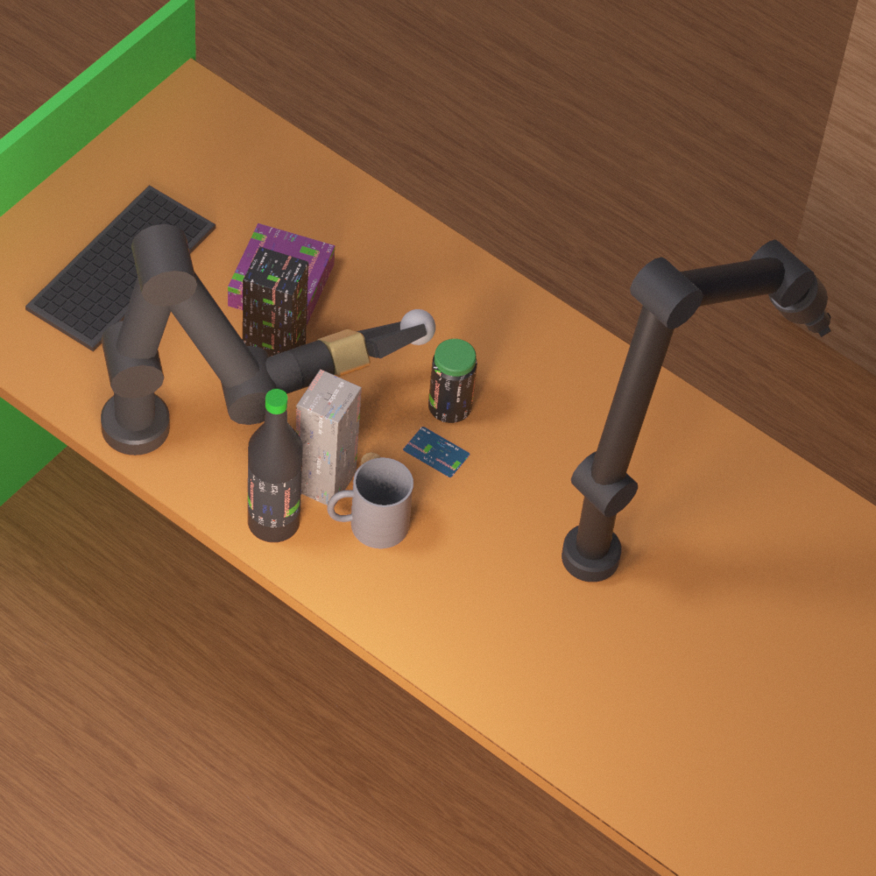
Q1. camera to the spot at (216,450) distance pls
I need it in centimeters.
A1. 425 centimetres from the camera.

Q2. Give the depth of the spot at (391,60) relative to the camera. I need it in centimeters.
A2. The depth is 569 centimetres.

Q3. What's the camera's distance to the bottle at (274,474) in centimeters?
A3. I'd say 402 centimetres.

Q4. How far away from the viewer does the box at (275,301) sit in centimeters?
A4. Estimated at 418 centimetres.

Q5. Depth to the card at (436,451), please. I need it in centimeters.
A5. It's roughly 427 centimetres from the lens.

